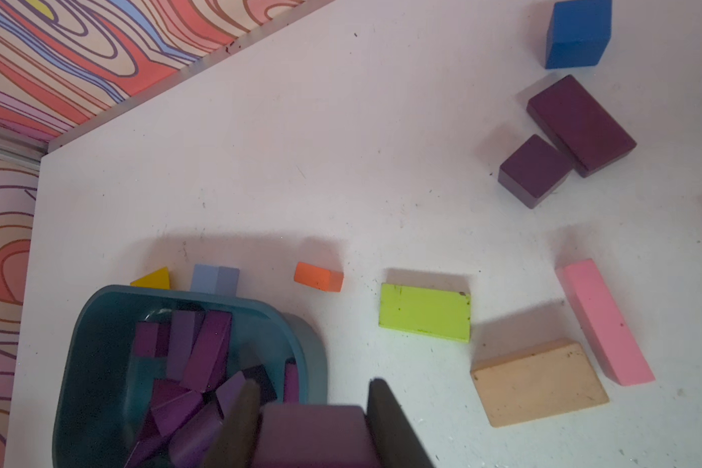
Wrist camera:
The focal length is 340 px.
From the viewpoint of this photo, the pink slab is 18.5 centimetres away.
The teal storage bin at x=75, y=350 and the plain wooden block at x=538, y=382 sit about 37.2 centimetres from each other.
The teal storage bin appears at a camera distance of 31.7 centimetres.
The maximum extent of the lime block at x=425, y=312 is roughly 6.0 centimetres.
Of the two, the lime block at x=425, y=312 and the purple brick, the one nearest the camera is the purple brick.
The pink slab at x=604, y=324 lies at a distance from the lime block at x=425, y=312 of about 9.7 centimetres.
